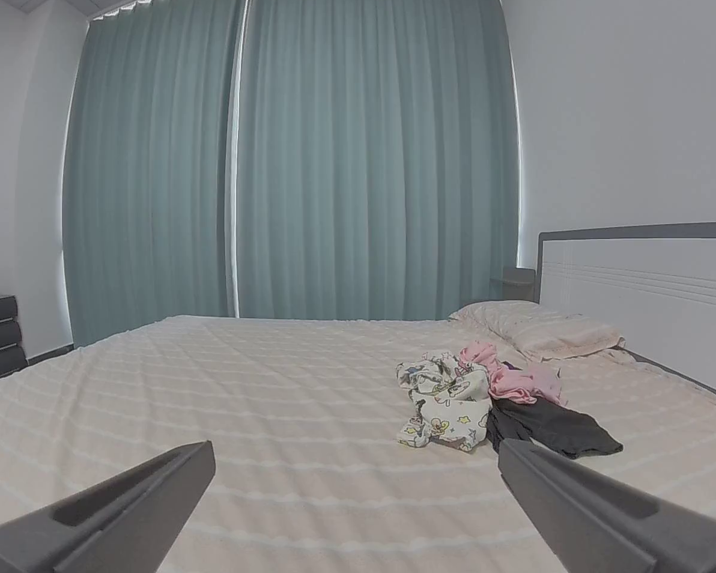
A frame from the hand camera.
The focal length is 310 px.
Compared with the spot at (465, 166), is the spot at (564, 98) farther from the camera?
A) No
B) Yes
A
Need the closer of the spot at (297, 197) and the spot at (545, 286) to the camera.
A) the spot at (545, 286)
B) the spot at (297, 197)
A
Is the spot at (209, 300) less than 3.7 feet out from the lens?
A) Yes
B) No
B
Estimate the distance from the camera to the spot at (307, 38).
A) 6 feet
B) 12 feet
A
distance camera the spot at (335, 181)
A) 6 feet
B) 3 feet
C) 11 feet
A
